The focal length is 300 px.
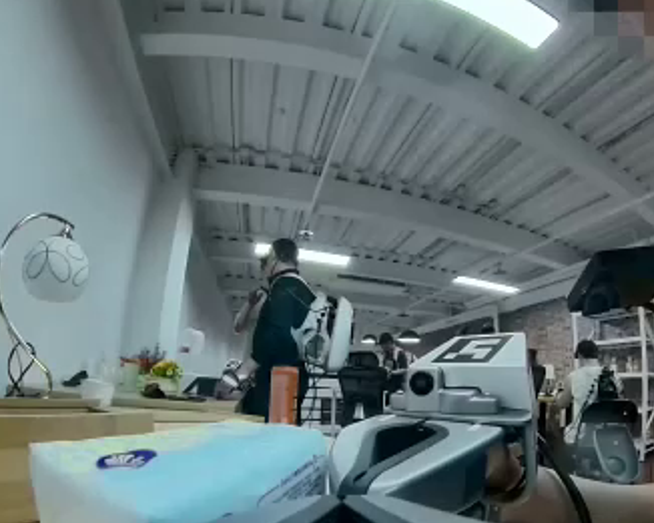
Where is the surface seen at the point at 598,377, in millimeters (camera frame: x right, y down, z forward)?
(1950, 684, 1606)

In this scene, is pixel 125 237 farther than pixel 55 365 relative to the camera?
Yes

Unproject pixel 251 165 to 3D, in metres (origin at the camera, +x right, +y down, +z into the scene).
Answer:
(-0.733, -0.973, 3.067)

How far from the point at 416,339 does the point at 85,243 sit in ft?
13.811

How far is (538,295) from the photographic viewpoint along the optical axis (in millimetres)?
4097

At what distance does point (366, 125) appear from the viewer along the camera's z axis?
2.568 meters

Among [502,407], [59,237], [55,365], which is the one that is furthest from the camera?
[55,365]

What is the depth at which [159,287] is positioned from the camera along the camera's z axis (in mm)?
2257

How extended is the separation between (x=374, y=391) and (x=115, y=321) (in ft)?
7.391

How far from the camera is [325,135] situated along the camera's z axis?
2.690 m

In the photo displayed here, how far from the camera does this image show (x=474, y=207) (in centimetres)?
341.7

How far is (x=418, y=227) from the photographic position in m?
3.302

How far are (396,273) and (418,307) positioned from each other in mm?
712

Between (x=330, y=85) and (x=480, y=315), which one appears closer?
(x=330, y=85)

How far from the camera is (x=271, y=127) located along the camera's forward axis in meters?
2.630

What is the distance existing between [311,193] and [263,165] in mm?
555

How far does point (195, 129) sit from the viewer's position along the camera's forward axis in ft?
8.570

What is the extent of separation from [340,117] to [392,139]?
0.495 meters

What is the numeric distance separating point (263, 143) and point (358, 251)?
210.8cm

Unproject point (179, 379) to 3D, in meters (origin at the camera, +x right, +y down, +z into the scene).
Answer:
(-0.795, 0.590, 1.426)

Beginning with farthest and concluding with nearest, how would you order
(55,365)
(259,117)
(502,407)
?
(259,117), (55,365), (502,407)

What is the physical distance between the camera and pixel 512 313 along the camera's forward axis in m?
4.418

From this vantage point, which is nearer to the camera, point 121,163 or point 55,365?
point 55,365
